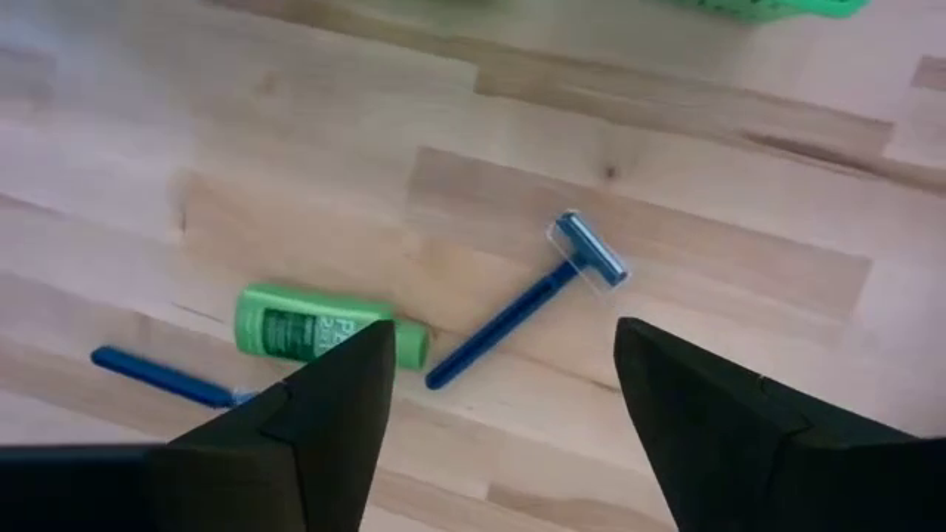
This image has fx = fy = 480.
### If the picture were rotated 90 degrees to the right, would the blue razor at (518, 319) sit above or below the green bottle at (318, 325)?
below

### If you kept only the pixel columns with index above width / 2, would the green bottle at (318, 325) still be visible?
no

